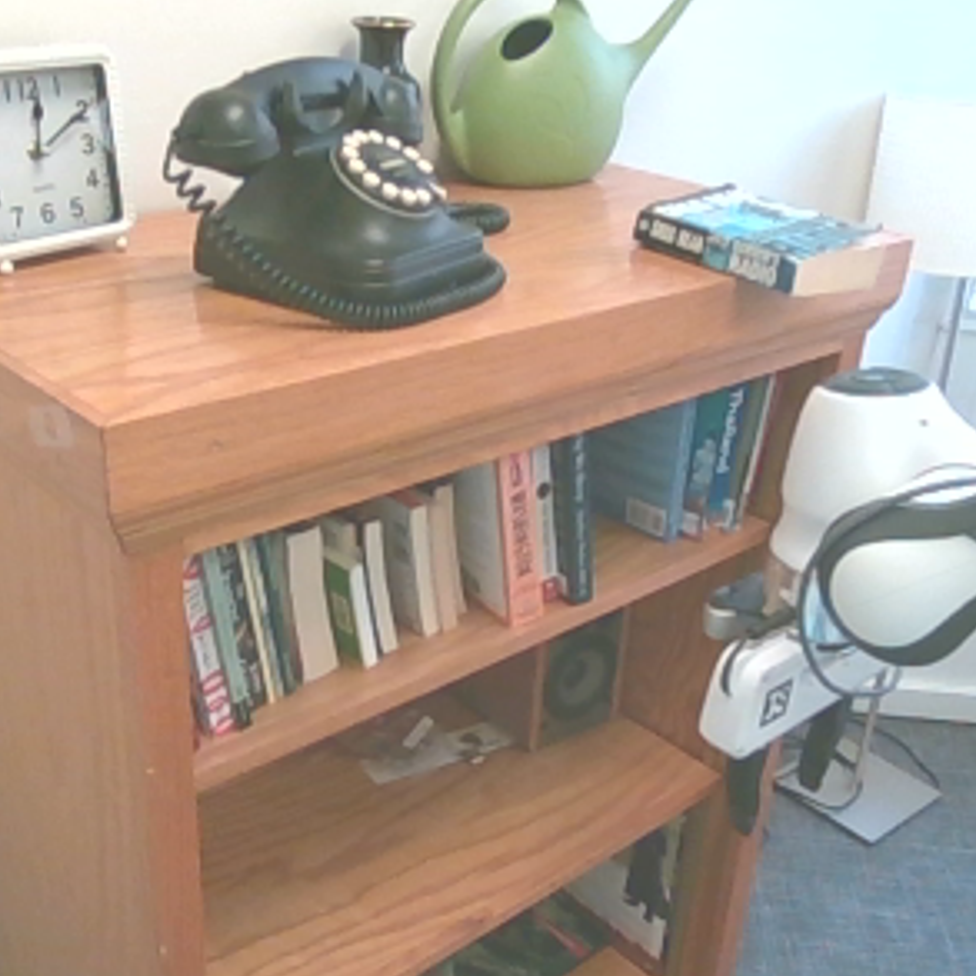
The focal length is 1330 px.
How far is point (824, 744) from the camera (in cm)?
102.4
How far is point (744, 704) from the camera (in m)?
0.89
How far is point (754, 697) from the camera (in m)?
0.89
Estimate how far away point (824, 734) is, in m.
1.02
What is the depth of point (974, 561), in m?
0.72
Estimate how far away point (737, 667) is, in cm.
88.7
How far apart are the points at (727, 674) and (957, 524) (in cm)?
20.5
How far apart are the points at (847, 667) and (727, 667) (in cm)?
13.5
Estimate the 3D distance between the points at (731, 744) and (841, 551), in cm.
18.7
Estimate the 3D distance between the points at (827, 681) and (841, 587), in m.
0.20
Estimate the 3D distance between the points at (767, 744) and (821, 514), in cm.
18.0
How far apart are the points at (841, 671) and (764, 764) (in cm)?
8.7
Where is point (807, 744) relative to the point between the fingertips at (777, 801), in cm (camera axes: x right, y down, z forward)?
2.7, -4.2, 1.2
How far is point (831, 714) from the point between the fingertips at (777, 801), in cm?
7.8
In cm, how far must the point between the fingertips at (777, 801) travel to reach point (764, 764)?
8.2
